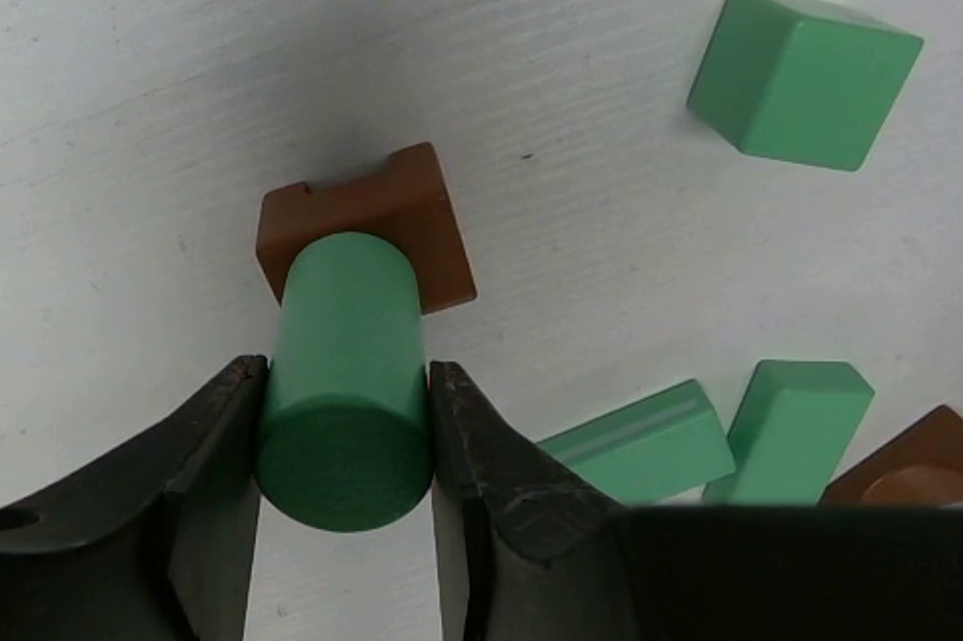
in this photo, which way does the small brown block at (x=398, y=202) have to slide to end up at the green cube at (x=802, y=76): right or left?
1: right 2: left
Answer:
1
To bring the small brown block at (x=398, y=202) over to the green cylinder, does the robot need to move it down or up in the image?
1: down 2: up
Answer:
1
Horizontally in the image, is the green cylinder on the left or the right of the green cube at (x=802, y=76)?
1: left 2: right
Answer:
1
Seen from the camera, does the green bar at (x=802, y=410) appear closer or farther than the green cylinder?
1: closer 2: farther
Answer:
2
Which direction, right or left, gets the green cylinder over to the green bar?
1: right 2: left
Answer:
1
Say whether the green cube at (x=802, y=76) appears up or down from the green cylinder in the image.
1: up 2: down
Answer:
1
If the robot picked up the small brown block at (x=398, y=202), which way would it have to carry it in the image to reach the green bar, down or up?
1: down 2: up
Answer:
1
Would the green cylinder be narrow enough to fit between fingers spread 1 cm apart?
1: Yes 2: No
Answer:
2
